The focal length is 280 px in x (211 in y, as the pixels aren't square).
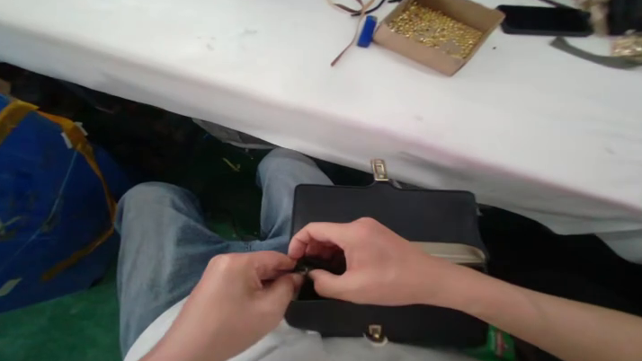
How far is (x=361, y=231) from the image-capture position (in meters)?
0.263

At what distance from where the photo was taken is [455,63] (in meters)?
0.400

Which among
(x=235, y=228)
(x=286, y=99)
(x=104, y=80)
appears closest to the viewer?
(x=286, y=99)

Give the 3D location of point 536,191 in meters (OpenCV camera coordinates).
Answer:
(0.315, 0.019, 0.440)

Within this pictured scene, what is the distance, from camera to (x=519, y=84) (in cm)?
44.5

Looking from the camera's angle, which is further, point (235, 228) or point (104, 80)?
point (235, 228)

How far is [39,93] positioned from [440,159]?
1329 millimetres

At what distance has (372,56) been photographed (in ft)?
1.389

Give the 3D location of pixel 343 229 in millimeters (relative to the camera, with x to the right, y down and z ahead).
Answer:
(20, 62, 273)

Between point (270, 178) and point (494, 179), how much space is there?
35.0cm

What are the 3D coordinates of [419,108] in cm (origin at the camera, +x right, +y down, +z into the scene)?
(14.1, -13.8, 40.9)

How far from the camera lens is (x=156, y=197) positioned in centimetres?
47.5

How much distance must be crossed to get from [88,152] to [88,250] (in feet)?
1.288

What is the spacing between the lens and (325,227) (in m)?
0.286

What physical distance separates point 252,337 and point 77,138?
65.9cm

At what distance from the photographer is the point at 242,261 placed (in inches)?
9.74

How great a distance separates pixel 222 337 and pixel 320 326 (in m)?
0.140

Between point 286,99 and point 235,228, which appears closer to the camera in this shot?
point 286,99

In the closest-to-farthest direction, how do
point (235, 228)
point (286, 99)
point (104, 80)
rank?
point (286, 99), point (104, 80), point (235, 228)

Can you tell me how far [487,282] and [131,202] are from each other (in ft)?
1.739

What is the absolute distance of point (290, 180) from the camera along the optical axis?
1.599 feet

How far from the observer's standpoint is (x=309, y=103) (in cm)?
39.0
